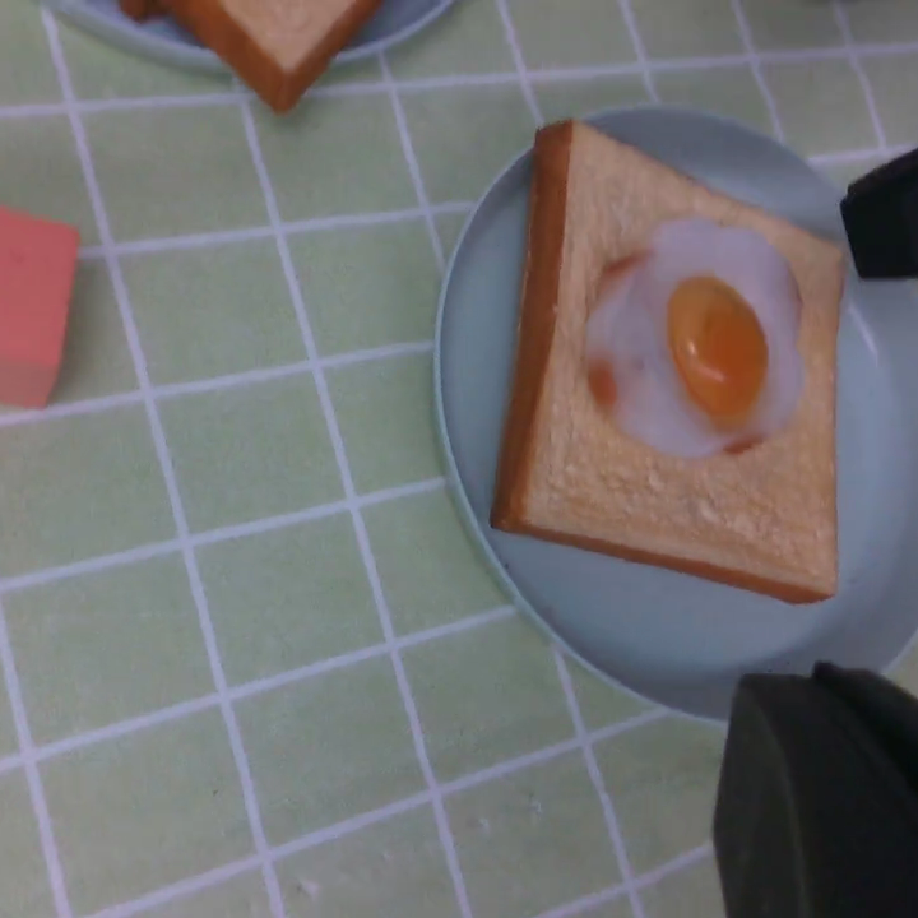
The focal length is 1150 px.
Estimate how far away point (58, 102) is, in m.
0.313
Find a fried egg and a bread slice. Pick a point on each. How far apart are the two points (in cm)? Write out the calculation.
Fried egg: at (698, 307), depth ≈ 33.3 cm
Bread slice: at (727, 518), depth ≈ 33.6 cm
Difference in the image plane ≈ 6.2 cm
Depth difference = 33.6 - 33.3 = 0.3 cm
Straight-line distance = √(difference in the image plane² + depth difference²) = √(6.2² + 0.3²) = 6.2 cm
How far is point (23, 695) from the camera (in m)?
0.274
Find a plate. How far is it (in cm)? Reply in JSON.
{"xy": [670, 633], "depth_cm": 34.1}
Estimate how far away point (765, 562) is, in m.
0.339
